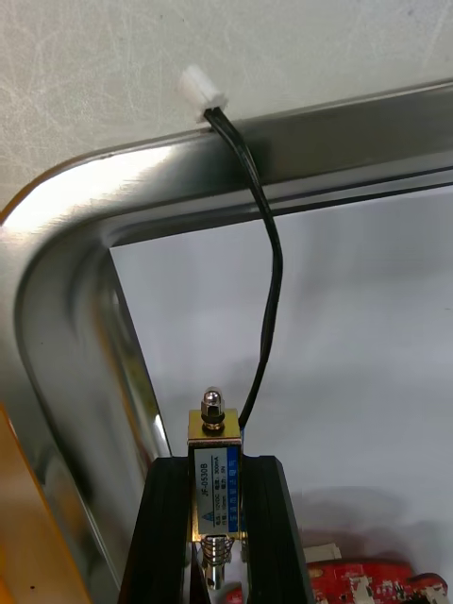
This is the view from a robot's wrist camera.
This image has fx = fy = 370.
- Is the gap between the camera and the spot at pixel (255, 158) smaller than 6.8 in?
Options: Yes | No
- Yes
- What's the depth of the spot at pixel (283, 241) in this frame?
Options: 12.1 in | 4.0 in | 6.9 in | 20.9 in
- 4.0 in
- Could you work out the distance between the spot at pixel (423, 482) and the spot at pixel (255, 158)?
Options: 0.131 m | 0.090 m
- 0.131 m
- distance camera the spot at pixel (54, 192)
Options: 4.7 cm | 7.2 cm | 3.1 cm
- 7.2 cm
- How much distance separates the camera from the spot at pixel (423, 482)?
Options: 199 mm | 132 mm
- 132 mm
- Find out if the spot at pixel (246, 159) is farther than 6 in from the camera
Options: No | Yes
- No
